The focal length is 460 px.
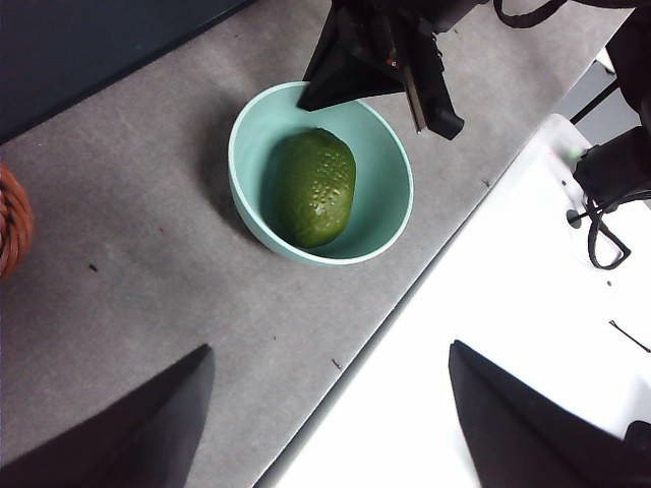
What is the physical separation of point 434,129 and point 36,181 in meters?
0.220

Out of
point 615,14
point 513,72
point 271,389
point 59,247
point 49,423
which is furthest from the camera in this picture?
point 615,14

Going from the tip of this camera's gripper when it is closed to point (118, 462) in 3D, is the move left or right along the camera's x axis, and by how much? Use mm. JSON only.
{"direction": "left", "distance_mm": 37}

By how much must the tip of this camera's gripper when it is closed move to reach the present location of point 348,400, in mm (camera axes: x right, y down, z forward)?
(9, 72, 178)

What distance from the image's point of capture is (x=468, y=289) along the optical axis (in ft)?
1.218

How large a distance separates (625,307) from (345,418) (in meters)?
0.313

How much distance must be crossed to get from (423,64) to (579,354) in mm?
296

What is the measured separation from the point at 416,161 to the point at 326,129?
0.098 metres

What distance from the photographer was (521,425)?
0.271ft

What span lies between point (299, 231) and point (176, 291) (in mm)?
81

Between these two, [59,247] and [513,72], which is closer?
[59,247]

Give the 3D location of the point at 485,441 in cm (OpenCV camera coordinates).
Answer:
(3.2, 4.2, 9.8)

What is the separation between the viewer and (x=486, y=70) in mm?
458

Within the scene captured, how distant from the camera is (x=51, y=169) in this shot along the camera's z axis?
265 millimetres

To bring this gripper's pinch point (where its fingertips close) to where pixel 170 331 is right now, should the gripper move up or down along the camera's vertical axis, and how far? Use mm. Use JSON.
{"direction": "down", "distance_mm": 21}

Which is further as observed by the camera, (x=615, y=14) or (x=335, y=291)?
(x=615, y=14)

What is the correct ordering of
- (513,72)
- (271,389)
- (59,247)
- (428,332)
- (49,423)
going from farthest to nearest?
(513,72) → (428,332) → (271,389) → (59,247) → (49,423)

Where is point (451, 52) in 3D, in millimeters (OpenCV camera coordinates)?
(113, -185, 444)

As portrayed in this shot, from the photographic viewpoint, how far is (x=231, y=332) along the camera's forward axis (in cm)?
28.1

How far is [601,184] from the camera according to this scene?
45.9 cm

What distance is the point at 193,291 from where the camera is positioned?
27.9 cm

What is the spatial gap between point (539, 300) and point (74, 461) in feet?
1.292

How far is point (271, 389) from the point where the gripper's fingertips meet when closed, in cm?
17.3

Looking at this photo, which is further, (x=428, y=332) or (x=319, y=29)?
(x=319, y=29)

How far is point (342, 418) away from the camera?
0.296 m

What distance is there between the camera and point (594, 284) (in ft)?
1.427

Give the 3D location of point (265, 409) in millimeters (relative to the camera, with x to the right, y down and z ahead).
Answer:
(-40, 99, 277)
